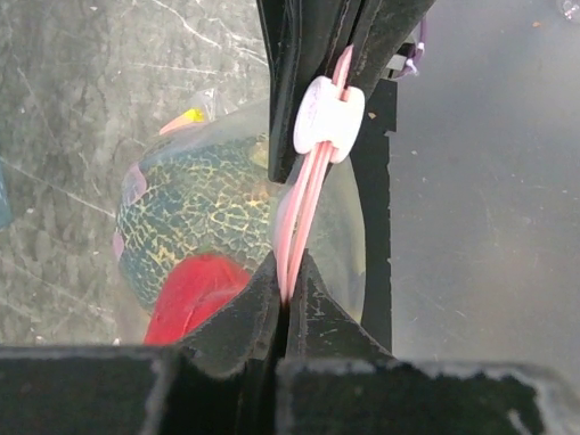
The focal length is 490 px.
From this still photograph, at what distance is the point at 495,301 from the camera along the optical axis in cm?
51.8

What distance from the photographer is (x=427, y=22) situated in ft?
2.00

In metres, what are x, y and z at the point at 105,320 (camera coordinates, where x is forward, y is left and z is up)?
(0.434, 0.159, -0.089)

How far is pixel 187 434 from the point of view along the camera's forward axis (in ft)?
0.13

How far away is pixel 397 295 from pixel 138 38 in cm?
37.9

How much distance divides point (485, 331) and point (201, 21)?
0.45 m

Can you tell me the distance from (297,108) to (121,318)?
0.38 m

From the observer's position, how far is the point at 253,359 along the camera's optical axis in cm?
7.3

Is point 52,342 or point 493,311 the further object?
point 493,311

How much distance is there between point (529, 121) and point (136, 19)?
479mm

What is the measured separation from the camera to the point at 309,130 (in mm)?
108

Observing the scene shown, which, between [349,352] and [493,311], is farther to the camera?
[493,311]

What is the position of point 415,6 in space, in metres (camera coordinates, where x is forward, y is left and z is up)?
(0.092, -0.024, 0.041)

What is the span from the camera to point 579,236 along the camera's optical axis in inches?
22.34

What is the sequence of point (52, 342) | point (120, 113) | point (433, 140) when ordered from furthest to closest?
point (433, 140) > point (120, 113) > point (52, 342)

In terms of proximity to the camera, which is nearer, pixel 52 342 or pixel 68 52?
pixel 52 342

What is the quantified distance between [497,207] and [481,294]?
0.345ft

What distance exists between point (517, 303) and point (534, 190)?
0.14 m

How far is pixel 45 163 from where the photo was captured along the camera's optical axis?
0.46 m

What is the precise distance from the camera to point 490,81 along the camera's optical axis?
604mm

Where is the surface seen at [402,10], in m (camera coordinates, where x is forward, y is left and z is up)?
(0.092, -0.022, 0.040)

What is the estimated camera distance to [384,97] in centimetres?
55.9

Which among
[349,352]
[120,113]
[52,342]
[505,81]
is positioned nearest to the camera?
[349,352]
